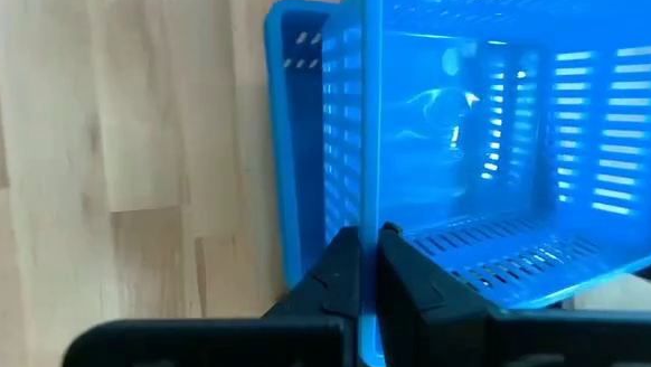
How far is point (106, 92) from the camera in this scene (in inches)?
8.26

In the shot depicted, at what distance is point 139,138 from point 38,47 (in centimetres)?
6.9

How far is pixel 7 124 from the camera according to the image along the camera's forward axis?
0.192m

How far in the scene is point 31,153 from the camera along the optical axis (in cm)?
19.6

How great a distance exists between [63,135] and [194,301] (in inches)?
4.81

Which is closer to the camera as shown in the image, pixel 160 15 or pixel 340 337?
pixel 340 337

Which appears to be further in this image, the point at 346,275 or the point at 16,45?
the point at 16,45

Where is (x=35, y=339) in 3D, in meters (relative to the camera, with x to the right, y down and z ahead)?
(-0.157, 0.085, 0.197)

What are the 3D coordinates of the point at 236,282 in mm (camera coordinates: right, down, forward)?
(-58, 65, 239)

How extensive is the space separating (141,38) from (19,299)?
0.160m

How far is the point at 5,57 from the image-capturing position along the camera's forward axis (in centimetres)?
19.2

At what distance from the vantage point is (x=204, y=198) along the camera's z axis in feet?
0.759

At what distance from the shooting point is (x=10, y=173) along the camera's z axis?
193 mm

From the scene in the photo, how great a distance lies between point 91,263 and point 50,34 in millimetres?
130

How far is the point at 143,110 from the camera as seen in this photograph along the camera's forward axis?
0.713 feet

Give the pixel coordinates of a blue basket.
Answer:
(501, 134)

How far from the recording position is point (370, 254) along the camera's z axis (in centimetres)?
9.1
